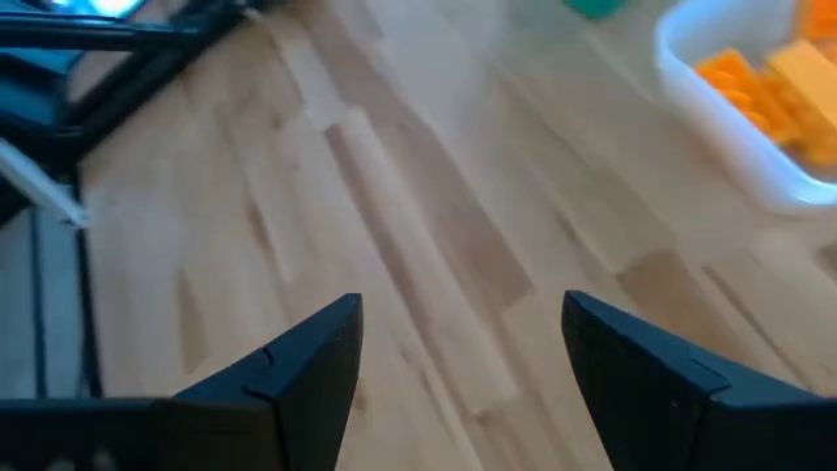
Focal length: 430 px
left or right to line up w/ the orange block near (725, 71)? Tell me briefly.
From what I can see, right.
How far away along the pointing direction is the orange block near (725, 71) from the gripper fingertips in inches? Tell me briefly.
7.0 inches along the approach axis.
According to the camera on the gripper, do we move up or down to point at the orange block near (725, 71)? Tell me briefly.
Up, in the camera frame.
